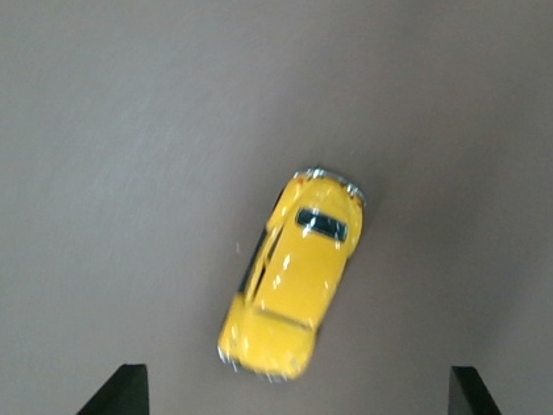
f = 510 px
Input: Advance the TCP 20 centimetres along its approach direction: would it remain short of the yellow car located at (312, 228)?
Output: no
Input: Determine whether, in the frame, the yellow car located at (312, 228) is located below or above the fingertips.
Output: above
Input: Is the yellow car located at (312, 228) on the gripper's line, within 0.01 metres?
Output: no
